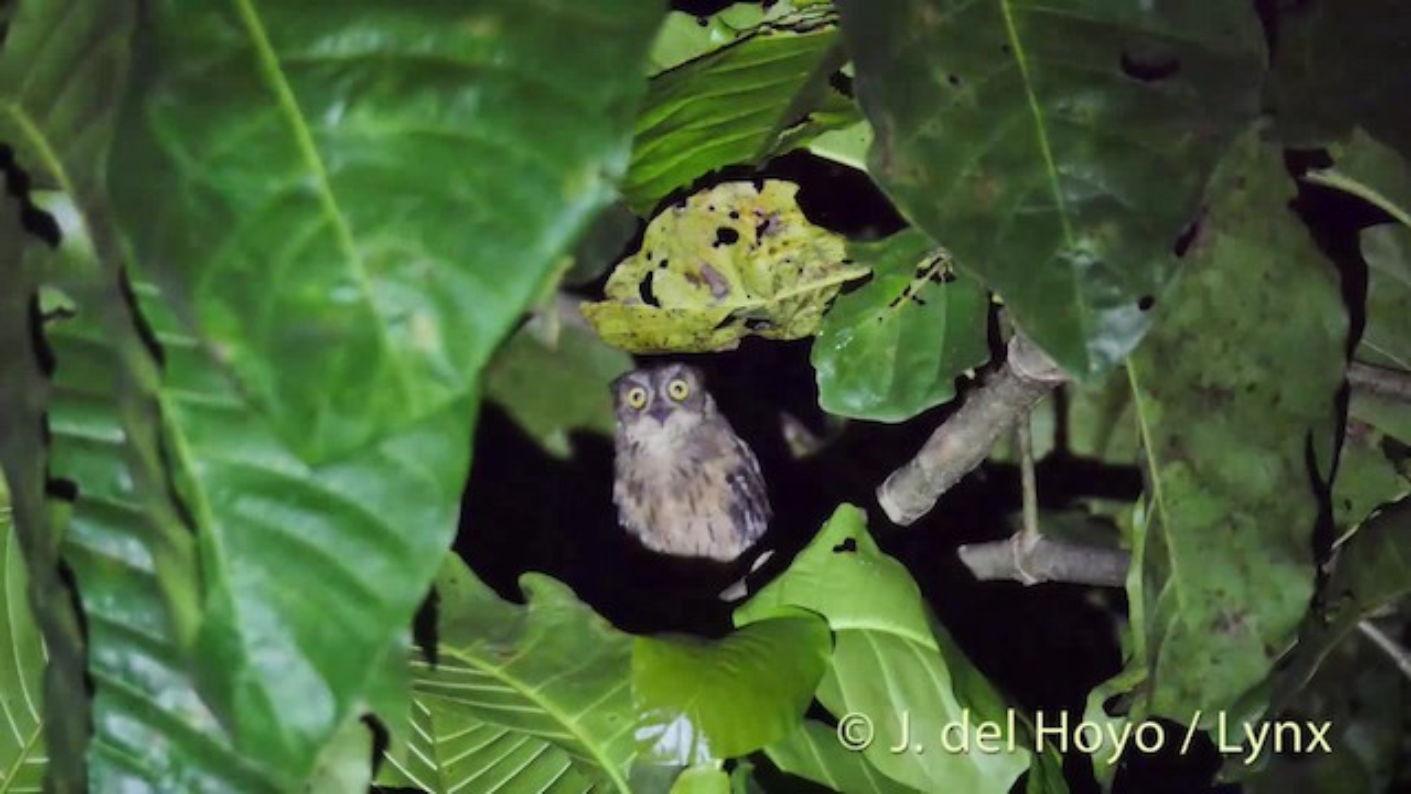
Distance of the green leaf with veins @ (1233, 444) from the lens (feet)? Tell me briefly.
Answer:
Approximately 3.4 feet.
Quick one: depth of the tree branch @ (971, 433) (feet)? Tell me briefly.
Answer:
Maybe 4.0 feet.
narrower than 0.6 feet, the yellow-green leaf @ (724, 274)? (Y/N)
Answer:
Y.
